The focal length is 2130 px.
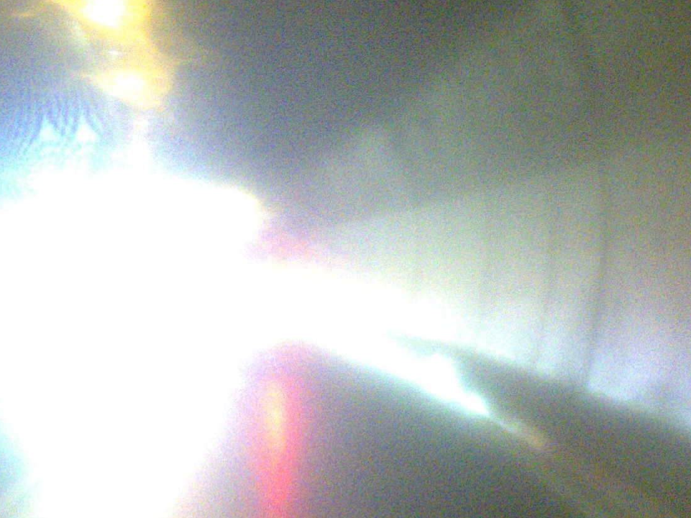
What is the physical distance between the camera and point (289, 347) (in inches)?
1191

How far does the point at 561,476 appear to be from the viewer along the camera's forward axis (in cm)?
1547

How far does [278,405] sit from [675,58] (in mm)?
12253

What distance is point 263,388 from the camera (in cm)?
3030

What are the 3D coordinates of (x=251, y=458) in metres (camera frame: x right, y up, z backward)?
(-1.34, -2.83, -30.34)

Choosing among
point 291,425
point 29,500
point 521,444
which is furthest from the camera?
point 291,425

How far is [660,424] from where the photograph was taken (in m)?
18.3

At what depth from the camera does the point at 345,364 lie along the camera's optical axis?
30193 mm

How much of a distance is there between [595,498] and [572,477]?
124cm

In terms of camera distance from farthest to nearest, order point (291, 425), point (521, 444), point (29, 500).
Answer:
point (291, 425), point (521, 444), point (29, 500)

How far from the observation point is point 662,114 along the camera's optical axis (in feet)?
67.6

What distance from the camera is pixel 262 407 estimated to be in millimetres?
30166

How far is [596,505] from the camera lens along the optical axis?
1378 centimetres

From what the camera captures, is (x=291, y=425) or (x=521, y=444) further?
(x=291, y=425)

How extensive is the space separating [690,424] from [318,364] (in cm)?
1286

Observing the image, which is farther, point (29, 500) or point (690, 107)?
point (690, 107)

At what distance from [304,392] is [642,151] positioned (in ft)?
33.3

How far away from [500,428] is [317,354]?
11.0 m

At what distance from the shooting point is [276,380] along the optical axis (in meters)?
30.2

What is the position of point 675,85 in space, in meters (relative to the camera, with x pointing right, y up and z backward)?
(3.04, 1.59, -19.66)

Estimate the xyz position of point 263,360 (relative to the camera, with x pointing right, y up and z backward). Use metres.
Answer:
(-1.16, -1.44, -30.22)

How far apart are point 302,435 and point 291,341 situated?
4.40 ft
